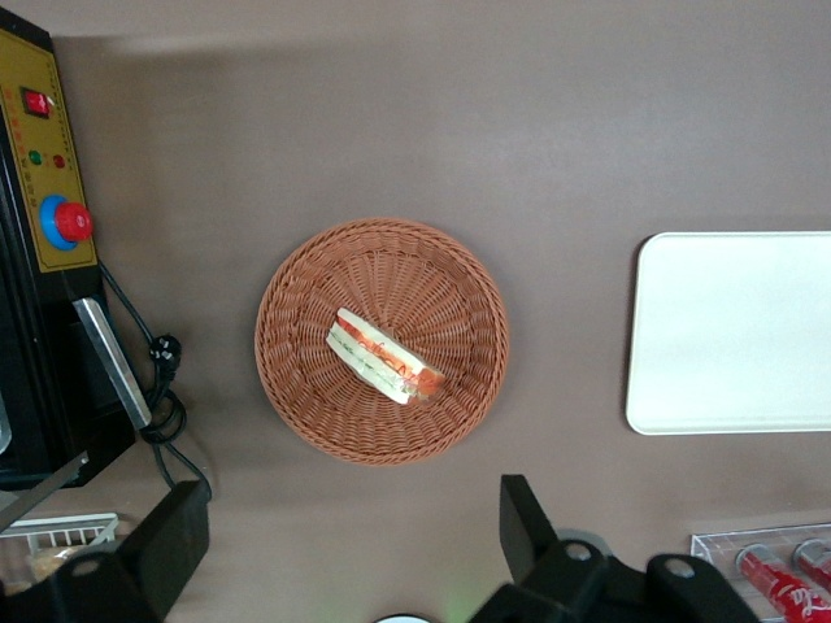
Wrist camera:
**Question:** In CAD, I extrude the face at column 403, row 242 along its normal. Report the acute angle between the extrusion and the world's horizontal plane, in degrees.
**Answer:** 41

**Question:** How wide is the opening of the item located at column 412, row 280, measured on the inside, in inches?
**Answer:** 10.9

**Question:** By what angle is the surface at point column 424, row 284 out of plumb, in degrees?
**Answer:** 89

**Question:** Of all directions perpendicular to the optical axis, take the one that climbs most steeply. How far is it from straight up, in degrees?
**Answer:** 80

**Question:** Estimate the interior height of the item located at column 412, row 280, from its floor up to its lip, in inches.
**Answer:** 1.8

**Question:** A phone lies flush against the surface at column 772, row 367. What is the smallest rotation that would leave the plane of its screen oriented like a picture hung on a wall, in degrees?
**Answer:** 90

